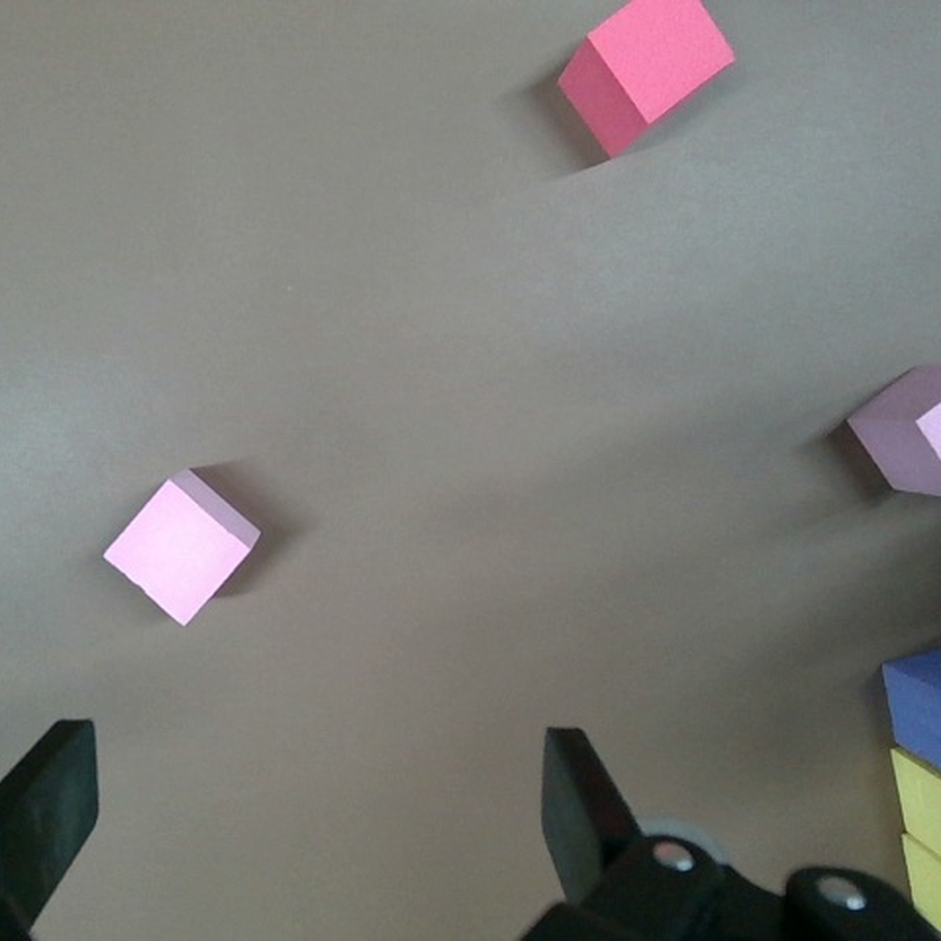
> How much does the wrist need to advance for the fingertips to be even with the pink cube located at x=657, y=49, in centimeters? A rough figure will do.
Something like 27 centimeters.
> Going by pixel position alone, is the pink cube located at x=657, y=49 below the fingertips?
No.
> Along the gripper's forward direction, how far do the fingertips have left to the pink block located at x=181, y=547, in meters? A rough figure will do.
0.27 meters along the approach axis.
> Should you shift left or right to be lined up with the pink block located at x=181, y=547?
Hmm, left.
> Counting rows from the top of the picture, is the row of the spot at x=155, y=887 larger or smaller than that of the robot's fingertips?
The row number is larger for the spot at x=155, y=887.
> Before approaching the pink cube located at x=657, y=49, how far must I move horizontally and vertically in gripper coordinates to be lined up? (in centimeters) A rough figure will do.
You'd move 17 centimeters to the right and 27 centimeters up.
